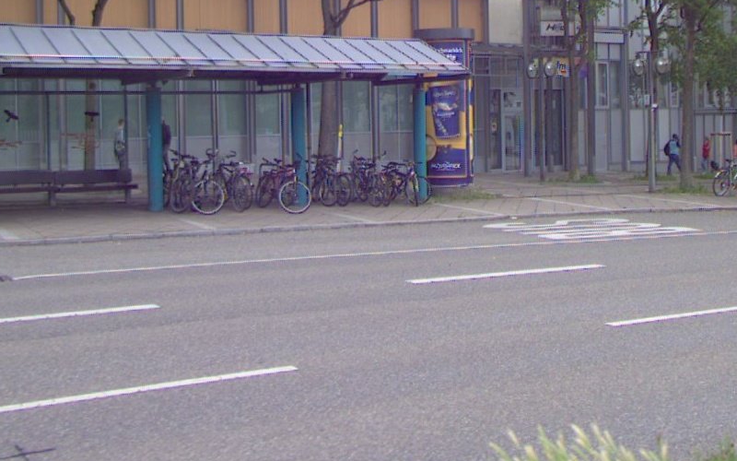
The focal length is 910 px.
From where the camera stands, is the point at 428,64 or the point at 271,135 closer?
the point at 428,64

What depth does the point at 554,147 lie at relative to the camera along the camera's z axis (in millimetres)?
37859

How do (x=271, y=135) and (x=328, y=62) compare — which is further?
(x=271, y=135)

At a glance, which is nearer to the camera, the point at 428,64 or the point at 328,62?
the point at 328,62

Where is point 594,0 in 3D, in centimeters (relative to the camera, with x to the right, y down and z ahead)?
(784, -763, 3086)

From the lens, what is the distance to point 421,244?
44.1ft

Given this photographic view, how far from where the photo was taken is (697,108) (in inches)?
1653

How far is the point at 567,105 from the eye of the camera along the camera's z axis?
101 feet

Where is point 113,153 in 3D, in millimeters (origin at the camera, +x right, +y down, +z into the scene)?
(-6720, -1960, 23818)

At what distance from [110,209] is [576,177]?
1669cm

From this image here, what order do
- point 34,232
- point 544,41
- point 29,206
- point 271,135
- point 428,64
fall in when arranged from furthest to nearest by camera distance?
point 544,41
point 271,135
point 428,64
point 29,206
point 34,232

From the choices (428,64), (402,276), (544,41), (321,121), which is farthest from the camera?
(544,41)

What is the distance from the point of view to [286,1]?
98.5 feet

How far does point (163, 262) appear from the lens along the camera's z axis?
11489 mm

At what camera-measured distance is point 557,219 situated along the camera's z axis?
17.9m

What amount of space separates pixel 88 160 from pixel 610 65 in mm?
24882

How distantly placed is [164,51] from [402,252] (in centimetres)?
671

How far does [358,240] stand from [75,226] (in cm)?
462

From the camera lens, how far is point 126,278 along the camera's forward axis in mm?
10136

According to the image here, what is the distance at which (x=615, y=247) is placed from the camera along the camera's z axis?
13.3 m

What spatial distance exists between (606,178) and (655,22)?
810 cm

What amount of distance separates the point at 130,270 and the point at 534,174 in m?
20.3

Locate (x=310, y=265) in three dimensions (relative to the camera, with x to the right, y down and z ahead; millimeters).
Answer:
(-703, 388, 11145)
